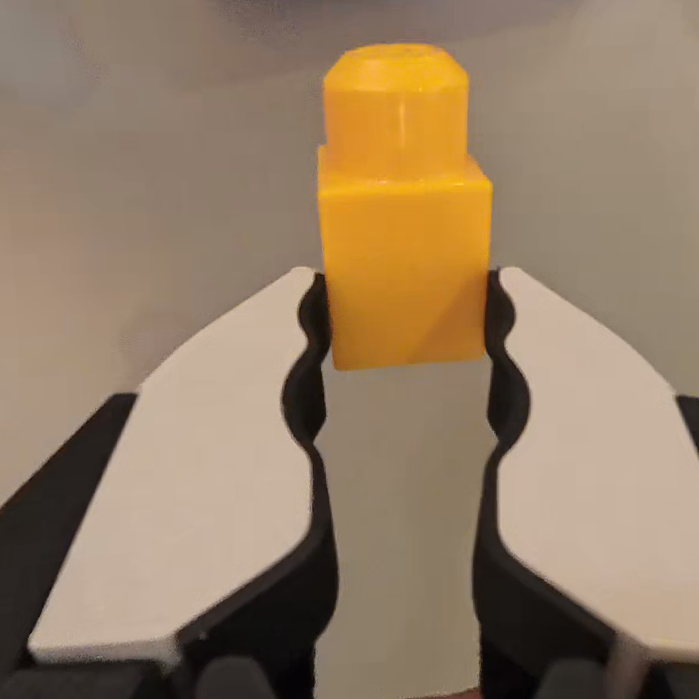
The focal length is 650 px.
The camera sees the surface at x=352, y=173 at a depth of 118 millimeters.
Weighing the surface at x=313, y=666 against the surface at x=320, y=549 for camera distance, the nearer is the surface at x=320, y=549.
From where the picture was taken, the surface at x=169, y=696 is about 67 millimeters away.
